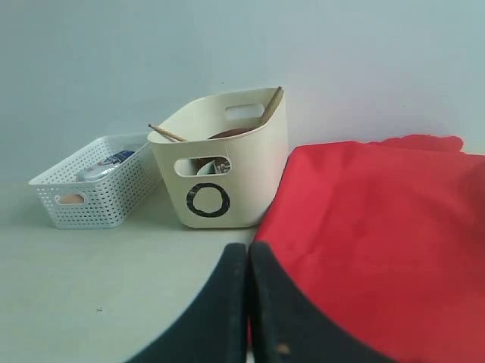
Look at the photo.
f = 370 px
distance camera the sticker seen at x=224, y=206 49.4 cm
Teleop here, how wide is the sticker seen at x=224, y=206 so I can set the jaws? 6.1 cm
